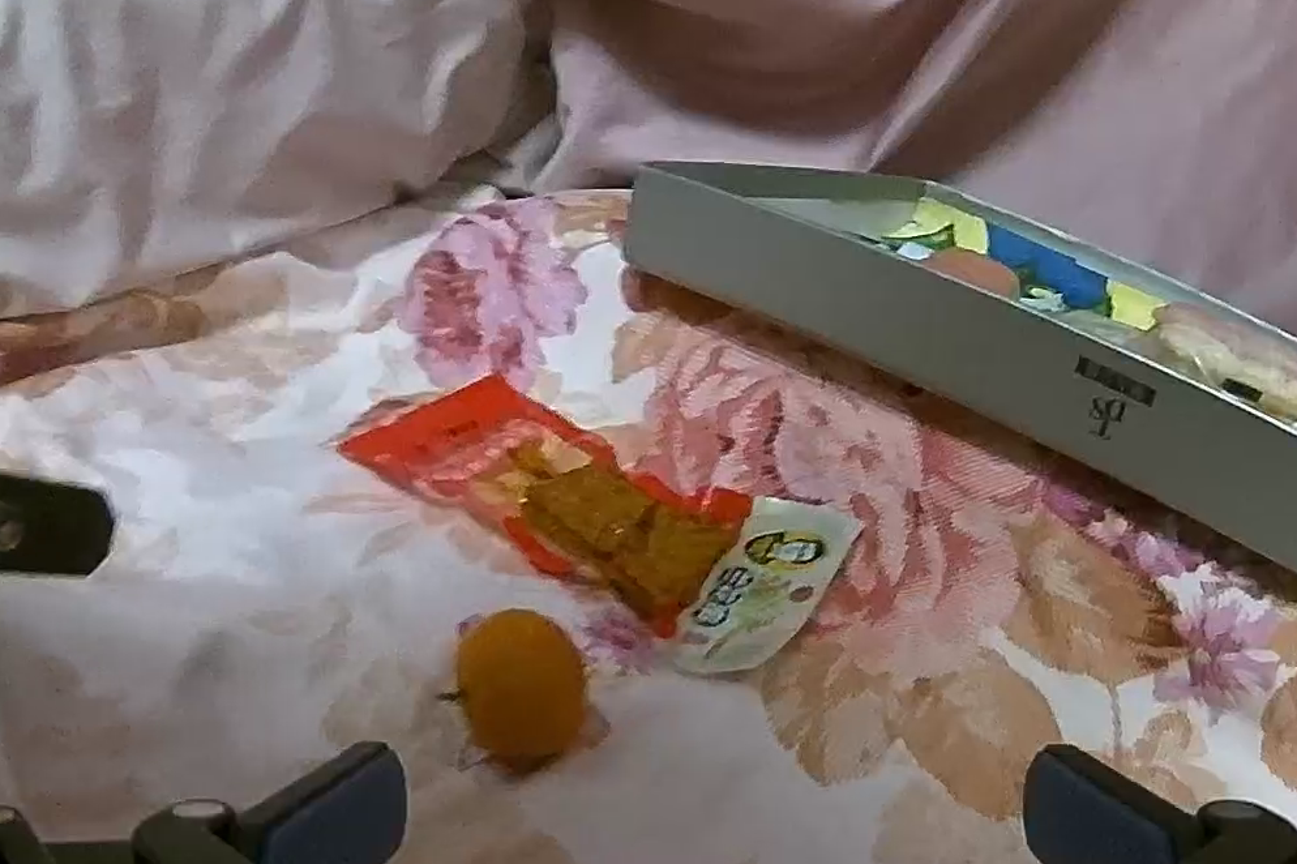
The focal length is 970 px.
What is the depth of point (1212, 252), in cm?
51.9
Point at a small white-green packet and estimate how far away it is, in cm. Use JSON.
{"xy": [763, 599], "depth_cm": 28.7}
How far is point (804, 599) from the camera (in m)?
0.28
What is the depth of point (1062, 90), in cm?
55.2
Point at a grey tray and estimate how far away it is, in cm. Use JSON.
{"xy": [1031, 384], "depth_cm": 26.7}
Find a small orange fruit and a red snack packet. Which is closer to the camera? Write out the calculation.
Small orange fruit: pixel (522, 684), depth ≈ 22.5 cm
Red snack packet: pixel (548, 495), depth ≈ 31.4 cm
Comparison: 22.5 < 31.4
Answer: small orange fruit
